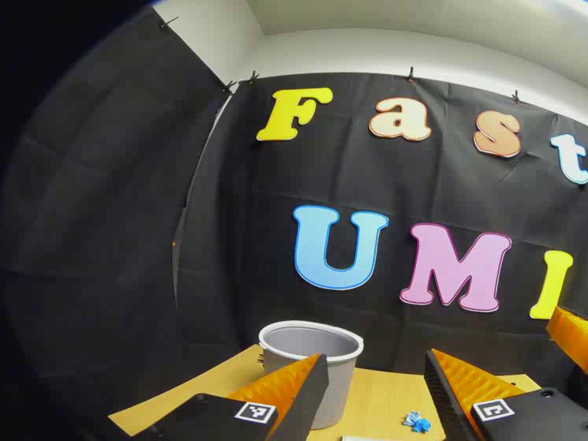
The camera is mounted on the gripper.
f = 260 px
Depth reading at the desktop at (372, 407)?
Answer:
465 millimeters
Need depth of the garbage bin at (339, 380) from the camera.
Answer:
392 millimeters
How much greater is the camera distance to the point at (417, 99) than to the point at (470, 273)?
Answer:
226 millimeters
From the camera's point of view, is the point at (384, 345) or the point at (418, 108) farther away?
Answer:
the point at (418, 108)
